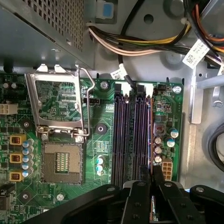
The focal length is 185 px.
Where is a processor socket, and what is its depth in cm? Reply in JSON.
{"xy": [63, 161], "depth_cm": 18.7}
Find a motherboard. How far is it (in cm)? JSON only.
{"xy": [58, 112], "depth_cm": 18.4}
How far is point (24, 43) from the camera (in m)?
0.10
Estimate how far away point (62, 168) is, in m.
0.19
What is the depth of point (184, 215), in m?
0.08
